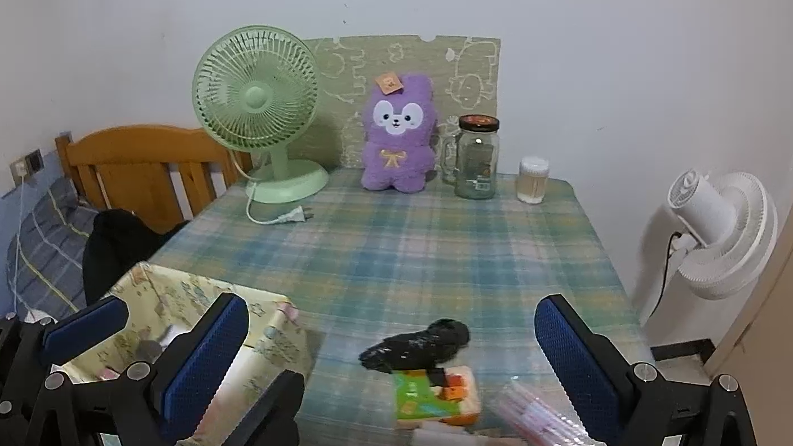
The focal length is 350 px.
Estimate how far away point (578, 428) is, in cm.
20.7
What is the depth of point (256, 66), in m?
0.481
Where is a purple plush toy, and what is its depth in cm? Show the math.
Pixel: (398, 157)
Edges: (366, 132), (431, 133)
Apparent size = √((431 − 366)² + (133 − 132)²) = 65 px
Actual size ≈ 11.9 cm
Distance = focal length × actual size ÷ apparent size = 350 × 11.9 ÷ 65 = 64.1 cm
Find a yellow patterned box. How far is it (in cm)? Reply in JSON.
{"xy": [160, 297], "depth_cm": 31.3}
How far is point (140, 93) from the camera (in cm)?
75.1
